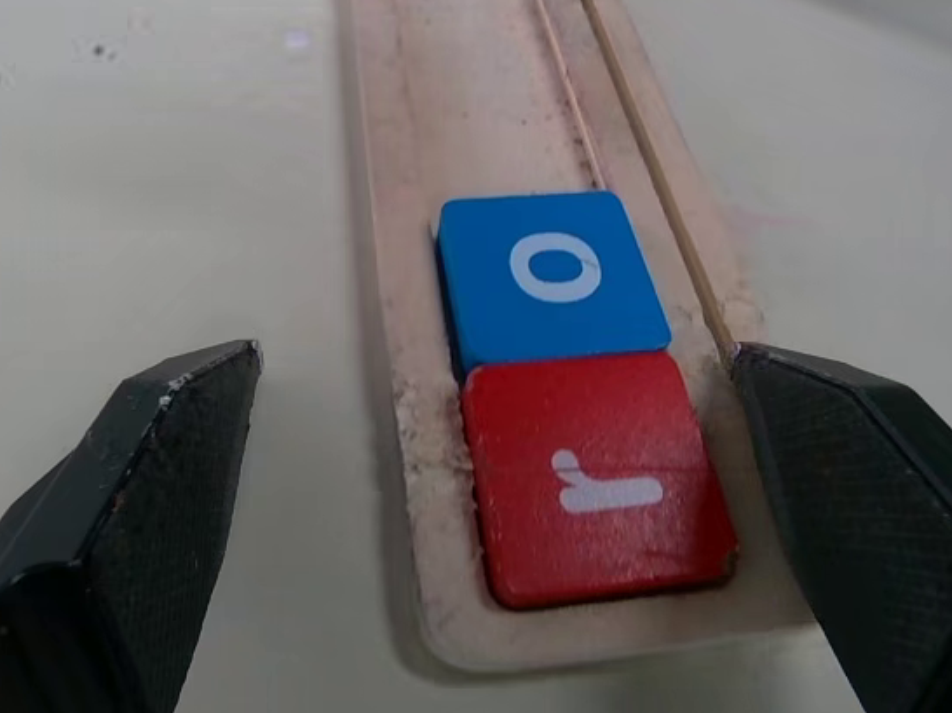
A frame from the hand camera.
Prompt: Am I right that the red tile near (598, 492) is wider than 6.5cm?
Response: No

